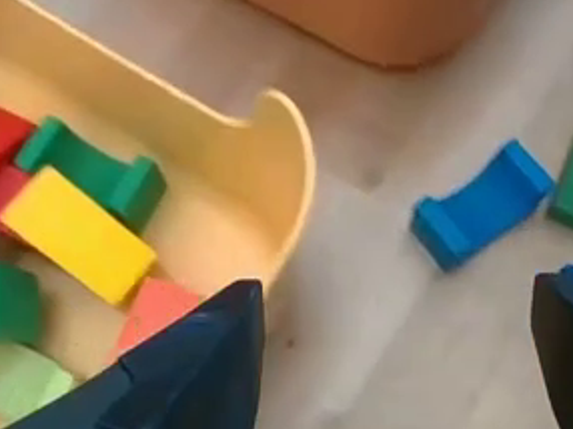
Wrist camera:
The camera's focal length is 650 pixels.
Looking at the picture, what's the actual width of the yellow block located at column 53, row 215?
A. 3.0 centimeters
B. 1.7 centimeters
A. 3.0 centimeters

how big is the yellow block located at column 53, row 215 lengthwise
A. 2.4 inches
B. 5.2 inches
A. 2.4 inches

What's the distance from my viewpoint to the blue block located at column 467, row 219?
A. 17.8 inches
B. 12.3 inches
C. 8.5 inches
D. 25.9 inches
B. 12.3 inches

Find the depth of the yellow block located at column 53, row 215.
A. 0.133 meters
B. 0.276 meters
B. 0.276 meters

